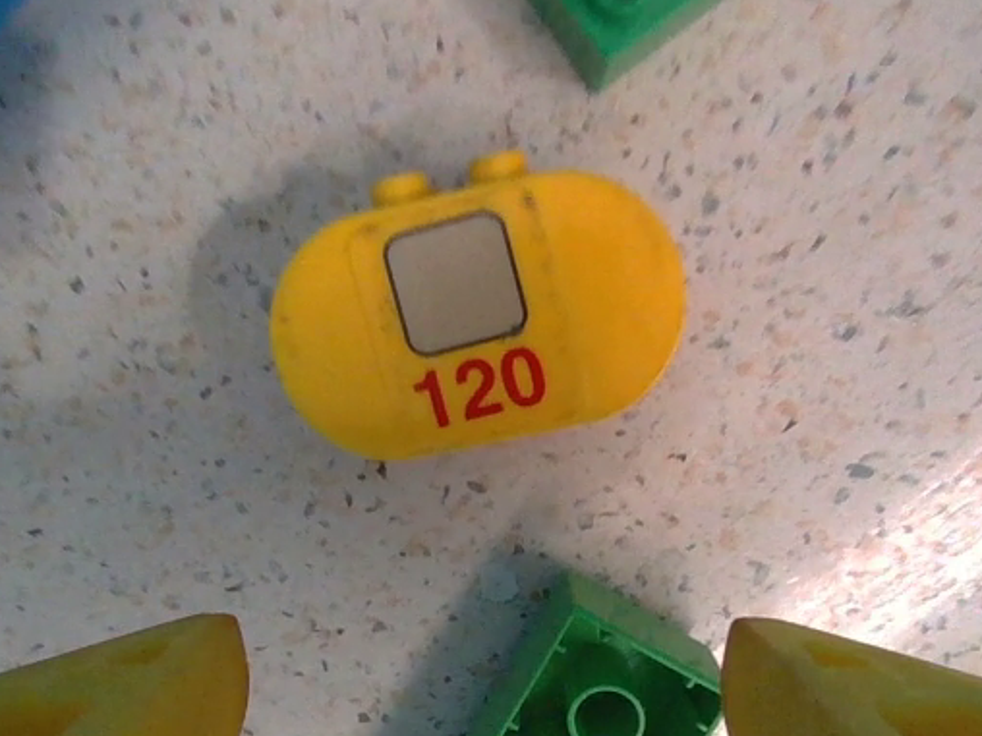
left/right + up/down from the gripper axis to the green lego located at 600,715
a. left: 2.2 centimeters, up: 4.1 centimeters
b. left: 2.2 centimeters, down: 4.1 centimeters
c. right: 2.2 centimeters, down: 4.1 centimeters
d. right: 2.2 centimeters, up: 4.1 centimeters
c
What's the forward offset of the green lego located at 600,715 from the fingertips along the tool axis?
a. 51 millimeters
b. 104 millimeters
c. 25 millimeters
c
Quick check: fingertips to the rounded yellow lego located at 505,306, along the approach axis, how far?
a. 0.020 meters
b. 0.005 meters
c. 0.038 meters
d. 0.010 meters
c
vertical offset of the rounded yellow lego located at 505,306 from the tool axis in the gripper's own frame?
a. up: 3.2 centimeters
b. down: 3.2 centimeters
a
